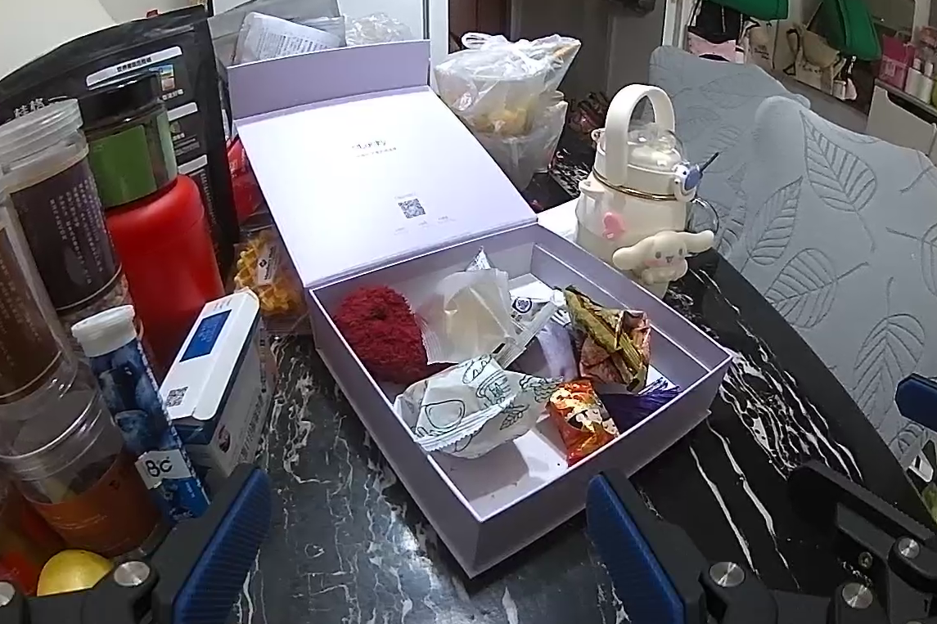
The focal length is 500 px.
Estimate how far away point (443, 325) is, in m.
0.281
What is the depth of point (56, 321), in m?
0.200
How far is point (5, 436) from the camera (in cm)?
18.0
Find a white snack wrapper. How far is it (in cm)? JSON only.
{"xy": [468, 414], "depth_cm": 26.7}
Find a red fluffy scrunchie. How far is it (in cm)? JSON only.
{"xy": [382, 328], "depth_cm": 33.8}
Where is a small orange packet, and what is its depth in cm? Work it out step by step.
Position in the image: (583, 418)
Edge pixels: (556, 429), (602, 404)
Span in the image = sqrt((602 - 556)^2 + (429 - 404)^2) = 52 px
Real span: about 3.3 cm
Depth = focal length * real span / span in the image = 500 * 3.3 / 52 = 31.7 cm
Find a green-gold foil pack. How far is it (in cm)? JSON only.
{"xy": [611, 340], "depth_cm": 29.3}
